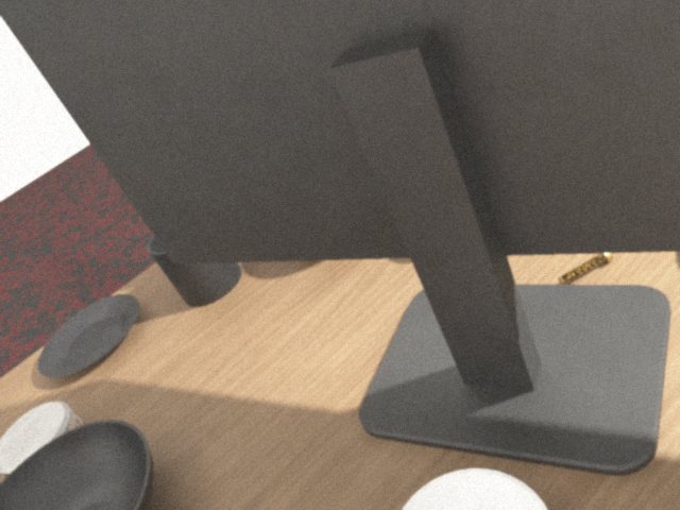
How far from the camera would you say the plate @ (88, 336) is? Answer: 31.4 in
Check whether the bolt @ (585, 267) lies at a greater depth than the monitor @ (453, 170). Answer: yes
How far off is pixel (499, 296) from whoever took this picture? Answer: 16.1 in
Guess how far pixel (431, 358) is from the lens. Answer: 20.7 in
What distance is pixel (413, 329) from the camera at? Answer: 22.1 in
the camera and pixel (494, 128) less than 30 in apart? Answer: yes
Which object, pixel (284, 436) or pixel (329, 47), has more distance to the camera? Answer: pixel (284, 436)
